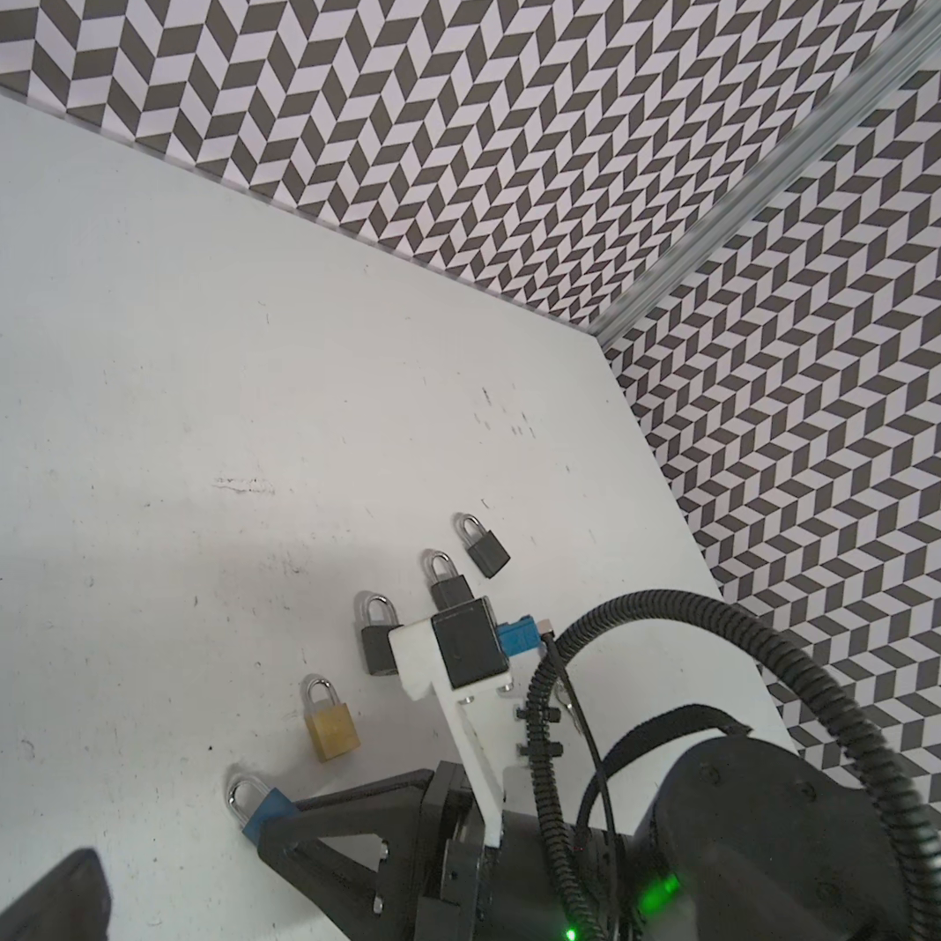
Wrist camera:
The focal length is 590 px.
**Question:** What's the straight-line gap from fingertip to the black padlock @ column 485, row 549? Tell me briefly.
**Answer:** approx 0.396 m

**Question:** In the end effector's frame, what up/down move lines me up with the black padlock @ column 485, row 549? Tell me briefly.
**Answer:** You'd move 0.130 m down.

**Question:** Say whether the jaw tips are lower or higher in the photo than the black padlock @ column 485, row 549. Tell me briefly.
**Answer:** The jaw tips are lower in the photo.

